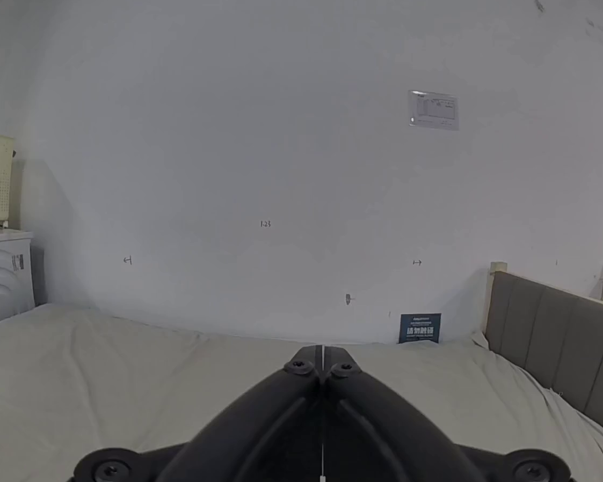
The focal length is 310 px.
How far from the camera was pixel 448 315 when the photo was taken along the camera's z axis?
3.827 feet

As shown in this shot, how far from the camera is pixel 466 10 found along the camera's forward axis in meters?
1.05

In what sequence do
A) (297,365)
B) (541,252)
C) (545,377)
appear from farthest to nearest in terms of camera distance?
(541,252) > (545,377) > (297,365)

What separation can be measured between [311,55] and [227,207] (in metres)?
0.74

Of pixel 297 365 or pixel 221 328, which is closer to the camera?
pixel 297 365

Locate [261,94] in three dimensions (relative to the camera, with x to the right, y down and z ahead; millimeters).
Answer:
(-172, -604, 1163)

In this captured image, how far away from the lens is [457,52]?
3.549ft

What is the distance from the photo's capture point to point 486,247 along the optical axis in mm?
1138

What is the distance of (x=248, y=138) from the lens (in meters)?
1.18

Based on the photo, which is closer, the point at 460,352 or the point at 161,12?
the point at 460,352

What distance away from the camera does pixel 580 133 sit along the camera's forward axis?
105.1 cm

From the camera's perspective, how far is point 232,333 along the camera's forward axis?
4.049ft

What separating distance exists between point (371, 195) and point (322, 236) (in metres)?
0.25

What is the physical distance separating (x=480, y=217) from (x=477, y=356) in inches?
22.45

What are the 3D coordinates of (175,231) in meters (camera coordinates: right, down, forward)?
(-0.535, -0.033, 1.227)

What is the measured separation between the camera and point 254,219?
3.933ft

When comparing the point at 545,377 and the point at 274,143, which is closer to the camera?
the point at 545,377

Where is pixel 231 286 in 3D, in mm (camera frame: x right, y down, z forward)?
(-285, 187, 1221)

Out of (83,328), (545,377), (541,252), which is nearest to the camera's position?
(545,377)

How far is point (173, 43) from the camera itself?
116.8 centimetres

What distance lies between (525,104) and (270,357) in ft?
5.10

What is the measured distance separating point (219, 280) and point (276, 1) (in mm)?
1283

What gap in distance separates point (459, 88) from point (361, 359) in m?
1.19
